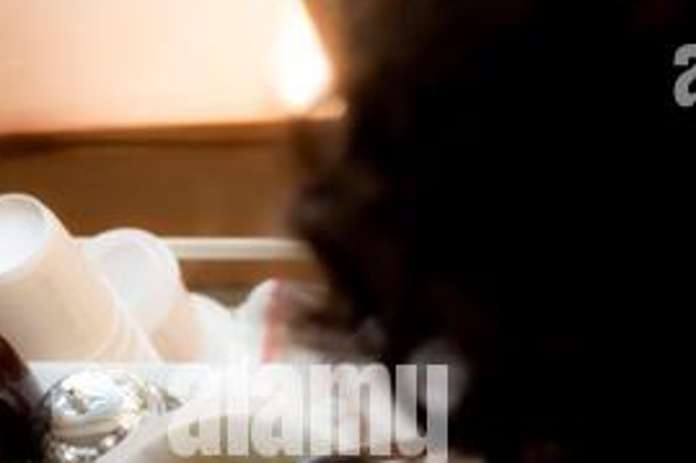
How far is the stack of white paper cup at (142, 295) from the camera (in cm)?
127.6
